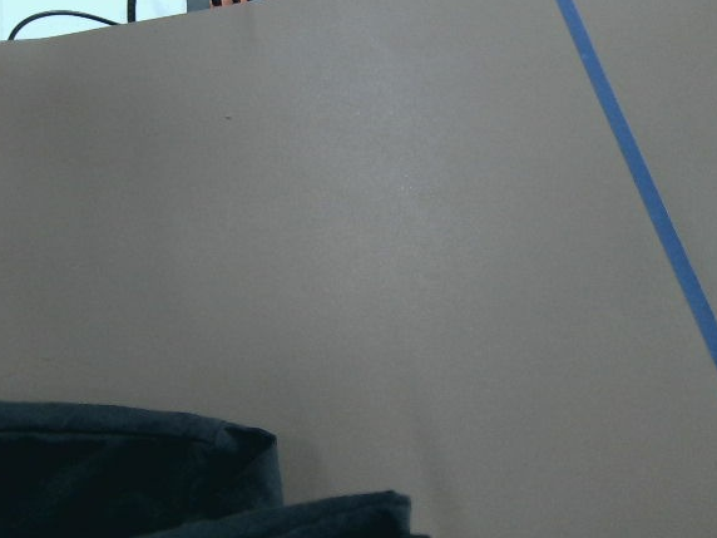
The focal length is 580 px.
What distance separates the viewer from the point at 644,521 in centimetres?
26.2

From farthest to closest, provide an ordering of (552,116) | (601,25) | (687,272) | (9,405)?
(601,25) > (552,116) > (687,272) > (9,405)

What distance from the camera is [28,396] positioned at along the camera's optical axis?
0.273 m

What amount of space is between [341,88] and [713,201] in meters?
0.215

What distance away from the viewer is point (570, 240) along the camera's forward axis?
0.307 m

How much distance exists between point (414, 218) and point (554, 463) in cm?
13.7

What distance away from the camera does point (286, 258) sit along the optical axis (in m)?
0.299

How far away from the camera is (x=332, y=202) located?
31.1cm

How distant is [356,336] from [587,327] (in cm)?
11.5

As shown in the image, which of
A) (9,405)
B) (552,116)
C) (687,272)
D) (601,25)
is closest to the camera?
(9,405)

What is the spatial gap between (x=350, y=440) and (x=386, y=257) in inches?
3.64

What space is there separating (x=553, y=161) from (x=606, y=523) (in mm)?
184

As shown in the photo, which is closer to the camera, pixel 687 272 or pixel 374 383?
pixel 374 383

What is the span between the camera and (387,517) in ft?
0.622

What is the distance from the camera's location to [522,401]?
278 mm

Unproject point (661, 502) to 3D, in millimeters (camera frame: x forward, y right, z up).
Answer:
(265, 136, -105)

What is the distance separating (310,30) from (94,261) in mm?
184

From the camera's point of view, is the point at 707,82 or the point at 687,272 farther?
the point at 707,82

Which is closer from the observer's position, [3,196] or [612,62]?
[3,196]

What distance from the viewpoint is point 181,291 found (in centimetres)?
29.1

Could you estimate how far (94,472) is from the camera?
0.258m

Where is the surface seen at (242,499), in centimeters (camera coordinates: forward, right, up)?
(25.2, -5.0, -10.0)

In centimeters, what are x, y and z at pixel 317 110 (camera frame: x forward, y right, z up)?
(33.0, -2.3, 9.1)
